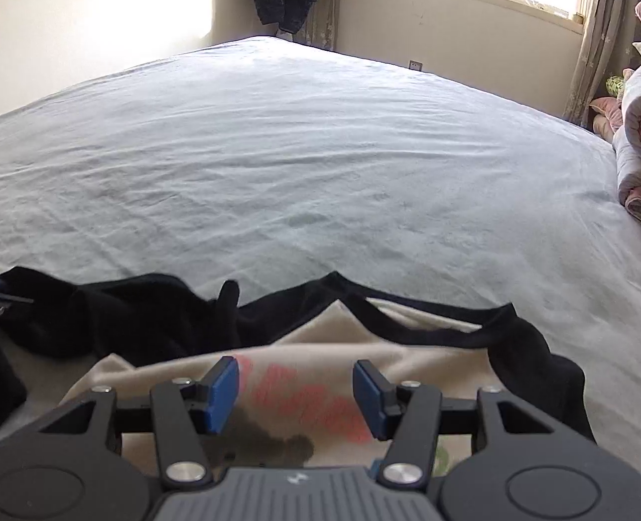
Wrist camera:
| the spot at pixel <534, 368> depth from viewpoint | 245 mm. |
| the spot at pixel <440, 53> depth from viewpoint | 1976 mm. |
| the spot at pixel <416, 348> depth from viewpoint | 255 mm. |
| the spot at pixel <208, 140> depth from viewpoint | 538 mm. |
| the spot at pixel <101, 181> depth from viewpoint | 432 mm. |
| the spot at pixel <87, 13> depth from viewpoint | 1225 mm. |
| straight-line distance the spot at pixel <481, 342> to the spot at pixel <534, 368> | 49 mm. |
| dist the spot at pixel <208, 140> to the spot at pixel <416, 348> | 448 mm. |
